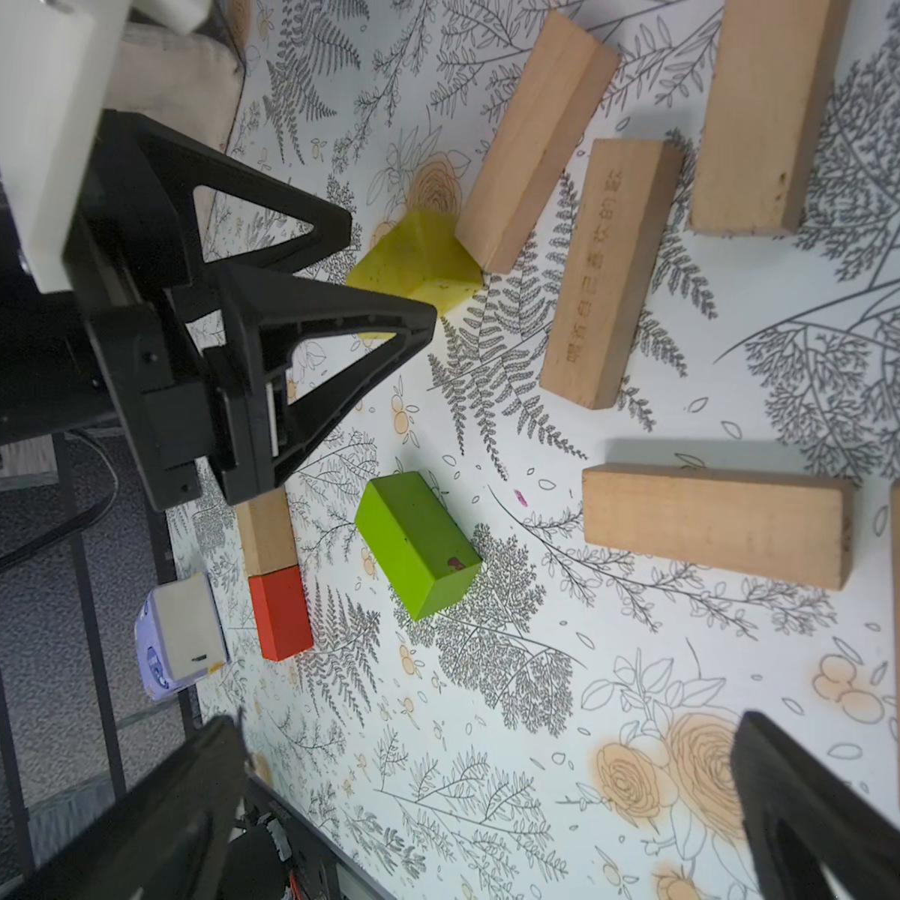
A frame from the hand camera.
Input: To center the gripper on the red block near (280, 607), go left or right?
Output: Left.
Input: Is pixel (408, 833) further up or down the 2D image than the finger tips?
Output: Down.
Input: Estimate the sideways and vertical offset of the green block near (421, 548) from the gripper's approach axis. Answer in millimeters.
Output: 29mm left and 51mm down.
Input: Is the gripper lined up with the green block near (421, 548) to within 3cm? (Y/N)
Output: N.
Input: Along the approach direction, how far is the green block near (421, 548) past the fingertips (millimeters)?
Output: 125mm forward.
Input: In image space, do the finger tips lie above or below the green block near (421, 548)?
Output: Below.
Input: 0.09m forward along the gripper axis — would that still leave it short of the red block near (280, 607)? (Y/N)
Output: Y.
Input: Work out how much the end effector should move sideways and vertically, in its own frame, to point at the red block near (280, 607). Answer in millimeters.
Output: 151mm left and 176mm down.
